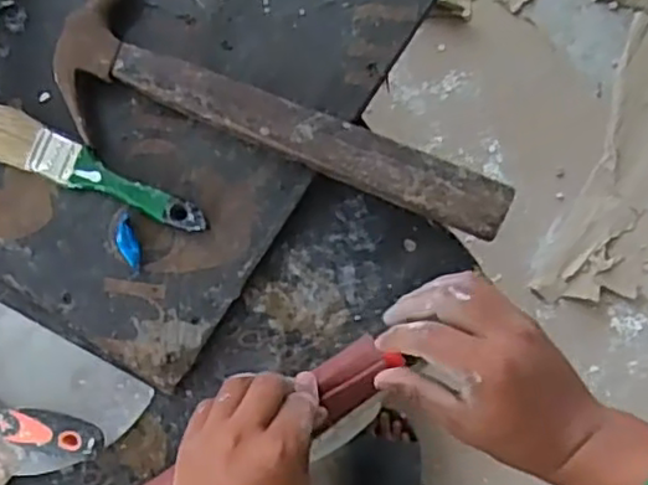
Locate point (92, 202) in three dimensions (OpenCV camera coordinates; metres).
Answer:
(-0.173, -0.030, 0.574)

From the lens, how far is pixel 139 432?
0.571 m

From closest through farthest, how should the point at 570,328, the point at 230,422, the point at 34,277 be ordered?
1. the point at 230,422
2. the point at 34,277
3. the point at 570,328

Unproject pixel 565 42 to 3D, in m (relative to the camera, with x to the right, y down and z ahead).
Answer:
(0.415, -0.344, 1.410)

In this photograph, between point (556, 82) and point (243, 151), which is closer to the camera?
point (243, 151)

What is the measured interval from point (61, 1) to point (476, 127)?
0.929 metres

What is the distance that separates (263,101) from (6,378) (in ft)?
0.935

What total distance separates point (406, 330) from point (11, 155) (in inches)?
12.51

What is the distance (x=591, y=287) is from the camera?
1.347 m

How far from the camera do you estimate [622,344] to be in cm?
134.7

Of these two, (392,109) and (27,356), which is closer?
(27,356)

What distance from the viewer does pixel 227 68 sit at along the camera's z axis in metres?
0.584

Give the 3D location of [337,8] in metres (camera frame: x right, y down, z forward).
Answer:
(0.009, -0.173, 0.591)

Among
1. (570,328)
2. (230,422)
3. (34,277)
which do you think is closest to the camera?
(230,422)

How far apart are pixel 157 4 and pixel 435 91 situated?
88.0 cm

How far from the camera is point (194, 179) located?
57.6cm

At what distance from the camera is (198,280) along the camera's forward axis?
0.567 meters

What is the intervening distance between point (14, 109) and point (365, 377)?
324mm

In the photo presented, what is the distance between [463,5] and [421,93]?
6.47 inches

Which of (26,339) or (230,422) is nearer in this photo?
(230,422)

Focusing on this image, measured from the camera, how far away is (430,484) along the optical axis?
1387mm

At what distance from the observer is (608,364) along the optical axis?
1.349 meters

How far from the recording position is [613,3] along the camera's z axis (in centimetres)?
140.7
